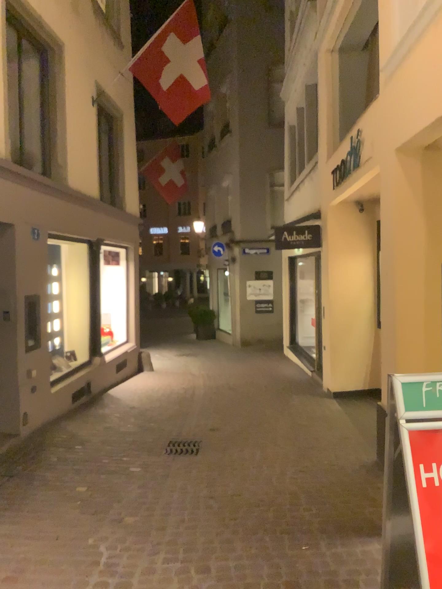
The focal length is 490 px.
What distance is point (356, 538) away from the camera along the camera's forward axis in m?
3.10

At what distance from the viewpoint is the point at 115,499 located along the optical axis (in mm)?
3795

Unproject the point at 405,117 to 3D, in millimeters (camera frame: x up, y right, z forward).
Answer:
(1240, 1344, 3590)

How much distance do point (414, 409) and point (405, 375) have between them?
0.50ft

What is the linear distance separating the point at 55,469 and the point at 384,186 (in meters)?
3.80

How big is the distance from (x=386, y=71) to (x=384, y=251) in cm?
149

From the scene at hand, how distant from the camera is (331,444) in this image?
4.95 m

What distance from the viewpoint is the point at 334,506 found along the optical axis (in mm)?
3562

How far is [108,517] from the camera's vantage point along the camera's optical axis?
137 inches

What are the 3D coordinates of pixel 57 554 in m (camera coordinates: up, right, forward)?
(-1.62, -0.99, 3.01)

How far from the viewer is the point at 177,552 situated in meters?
3.04

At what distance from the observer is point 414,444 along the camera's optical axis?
2029mm

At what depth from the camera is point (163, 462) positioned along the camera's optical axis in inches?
181

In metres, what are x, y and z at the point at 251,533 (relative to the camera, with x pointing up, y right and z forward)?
(-1.61, 0.20, 3.23)

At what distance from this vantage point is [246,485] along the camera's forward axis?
4023 mm
